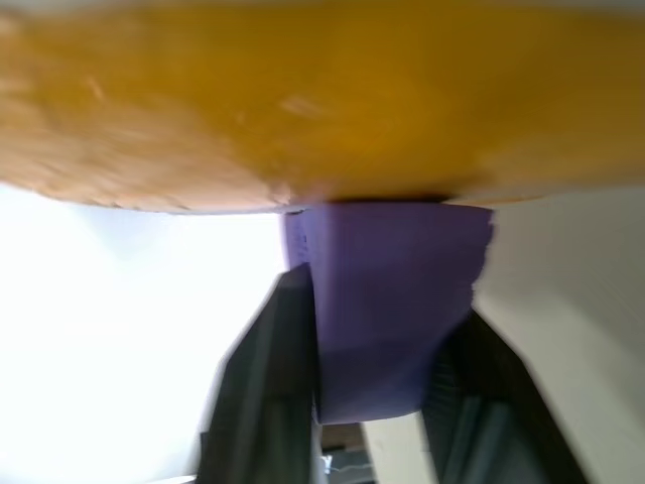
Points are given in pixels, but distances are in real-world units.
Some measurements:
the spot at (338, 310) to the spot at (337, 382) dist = 0.015 m
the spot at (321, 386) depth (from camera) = 0.068 m
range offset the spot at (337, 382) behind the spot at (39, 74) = 0.027 m
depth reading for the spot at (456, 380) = 0.061 m
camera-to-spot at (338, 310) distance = 0.062 m
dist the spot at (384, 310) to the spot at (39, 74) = 0.053 m
